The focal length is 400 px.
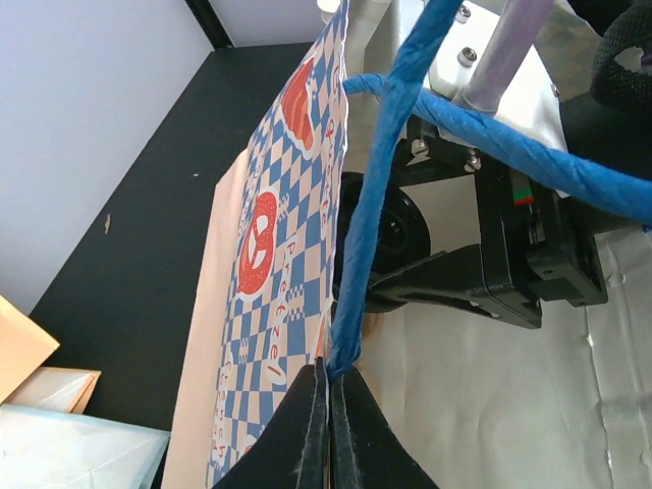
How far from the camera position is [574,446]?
0.948 ft

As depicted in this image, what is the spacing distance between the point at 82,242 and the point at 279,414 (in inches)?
27.01

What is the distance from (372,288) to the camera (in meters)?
0.211

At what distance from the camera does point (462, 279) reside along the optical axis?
156 millimetres

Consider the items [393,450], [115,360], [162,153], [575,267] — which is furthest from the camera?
[162,153]

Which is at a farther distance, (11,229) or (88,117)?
(88,117)

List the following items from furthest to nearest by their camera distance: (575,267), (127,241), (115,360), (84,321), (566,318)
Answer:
(127,241), (84,321), (115,360), (566,318), (575,267)

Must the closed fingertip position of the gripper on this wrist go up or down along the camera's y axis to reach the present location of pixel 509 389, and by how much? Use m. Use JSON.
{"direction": "down", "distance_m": 0.080}

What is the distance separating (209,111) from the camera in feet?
2.292

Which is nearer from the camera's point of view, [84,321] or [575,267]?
[575,267]

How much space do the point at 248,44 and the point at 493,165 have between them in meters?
0.813

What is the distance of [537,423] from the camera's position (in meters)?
0.301

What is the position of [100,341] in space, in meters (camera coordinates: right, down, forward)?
(-0.296, 0.123, 0.516)

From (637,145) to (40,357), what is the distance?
1.897ft

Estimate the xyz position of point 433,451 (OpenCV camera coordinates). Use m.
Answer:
(0.085, 0.164, 0.318)

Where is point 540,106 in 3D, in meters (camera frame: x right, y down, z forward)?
(0.070, -0.047, 0.131)

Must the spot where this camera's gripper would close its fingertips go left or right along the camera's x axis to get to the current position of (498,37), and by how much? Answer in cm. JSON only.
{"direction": "right", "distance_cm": 4.2}

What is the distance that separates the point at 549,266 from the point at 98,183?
0.712 m

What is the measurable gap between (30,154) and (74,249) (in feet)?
0.508

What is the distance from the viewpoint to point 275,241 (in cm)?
17.7

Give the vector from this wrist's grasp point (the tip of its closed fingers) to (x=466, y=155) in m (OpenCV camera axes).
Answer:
(0.044, -0.063, 0.033)

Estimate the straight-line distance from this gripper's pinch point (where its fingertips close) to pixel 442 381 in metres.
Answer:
0.273

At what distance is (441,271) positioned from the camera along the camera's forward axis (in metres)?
0.167

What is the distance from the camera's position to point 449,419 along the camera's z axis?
1.060 feet

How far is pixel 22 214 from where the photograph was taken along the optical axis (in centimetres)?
57.5

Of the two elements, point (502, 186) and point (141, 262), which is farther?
point (141, 262)

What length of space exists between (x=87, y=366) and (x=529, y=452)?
0.501 m
